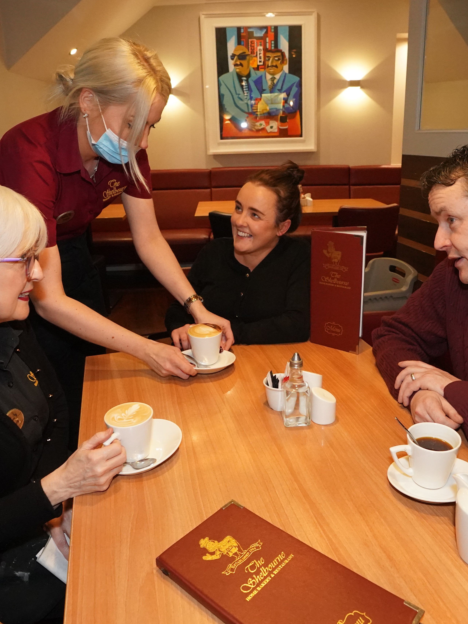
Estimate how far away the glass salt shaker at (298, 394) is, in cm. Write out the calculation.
Endpoints: (296, 352), (296, 426)
Actual span: about 18.4 cm
Span in pixels = 426 - 352 = 74 px
Focal length: about 520 px
Depth = focal length * actual span / span in pixels = 520 * 18.4 / 74 = 129.3 cm
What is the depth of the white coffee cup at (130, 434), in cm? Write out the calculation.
Endpoints: (129, 402), (129, 462)
Actual span: about 13.1 cm
Span in pixels = 462 - 402 = 60 px
Depth = focal length * actual span / span in pixels = 520 * 13.1 / 60 = 113.5 cm
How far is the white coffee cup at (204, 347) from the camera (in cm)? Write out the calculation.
Endpoints: (204, 323), (204, 366)
Actual span: about 13.0 cm
Span in pixels = 366 - 323 = 43 px
Depth = focal length * actual span / span in pixels = 520 * 13.0 / 43 = 157.2 cm
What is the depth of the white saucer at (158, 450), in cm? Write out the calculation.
Endpoints: (166, 419), (130, 475)
Actual span: about 15.5 cm
Span in pixels = sqrt((166 - 130)^2 + (475 - 419)^2) = 67 px
Depth = focal length * actual span / span in pixels = 520 * 15.5 / 67 = 120.3 cm
